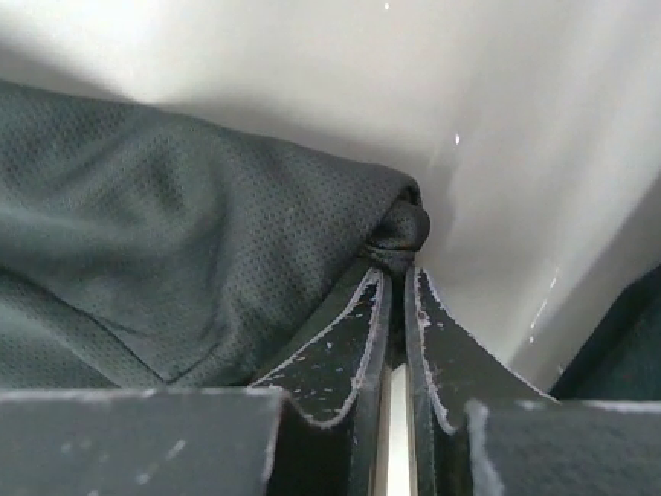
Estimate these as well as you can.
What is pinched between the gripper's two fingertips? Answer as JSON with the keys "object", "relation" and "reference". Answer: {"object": "dark fabric", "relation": "between", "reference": "gripper fingertips"}
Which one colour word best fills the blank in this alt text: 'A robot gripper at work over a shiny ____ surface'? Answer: White
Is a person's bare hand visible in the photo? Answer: No, no hand is visible.
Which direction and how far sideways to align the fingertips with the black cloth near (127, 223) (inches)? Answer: 2.5 to the left
